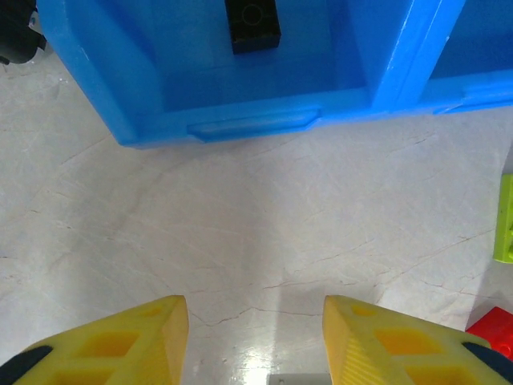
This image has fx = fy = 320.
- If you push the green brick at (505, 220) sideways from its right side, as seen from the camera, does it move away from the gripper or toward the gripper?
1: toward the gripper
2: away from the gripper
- 1
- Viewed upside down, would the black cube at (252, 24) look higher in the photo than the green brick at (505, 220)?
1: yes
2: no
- 2
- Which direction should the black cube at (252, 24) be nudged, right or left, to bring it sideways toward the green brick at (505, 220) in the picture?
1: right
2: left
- 1
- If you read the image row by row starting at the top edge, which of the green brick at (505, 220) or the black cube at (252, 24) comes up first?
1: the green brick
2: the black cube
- 2
